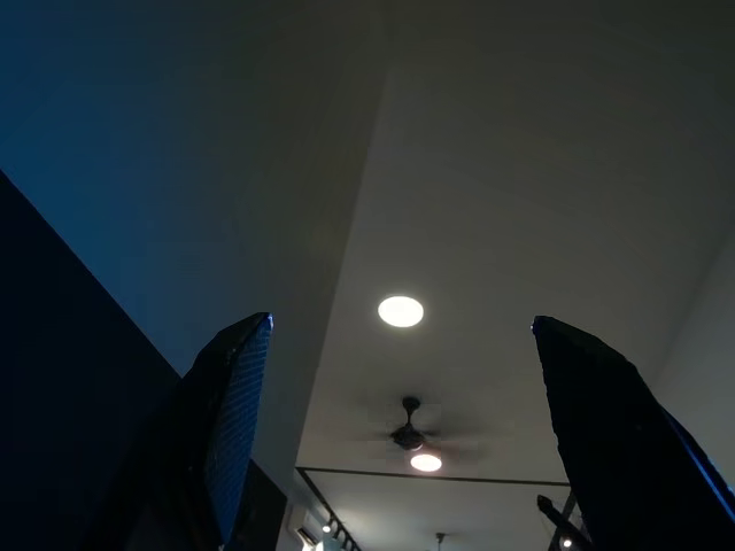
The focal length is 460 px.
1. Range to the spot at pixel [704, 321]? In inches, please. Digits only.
35.1
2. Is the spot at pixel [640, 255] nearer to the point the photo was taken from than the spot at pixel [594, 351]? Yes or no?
No.
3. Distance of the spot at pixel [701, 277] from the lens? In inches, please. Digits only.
34.1
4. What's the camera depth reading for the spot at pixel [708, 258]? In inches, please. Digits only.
33.3
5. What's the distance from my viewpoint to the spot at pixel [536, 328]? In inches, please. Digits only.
4.2
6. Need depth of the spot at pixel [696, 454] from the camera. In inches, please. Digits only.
2.5
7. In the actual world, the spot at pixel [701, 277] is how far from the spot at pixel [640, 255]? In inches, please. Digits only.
5.3
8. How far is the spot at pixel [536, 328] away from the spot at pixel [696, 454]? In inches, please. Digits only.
1.8
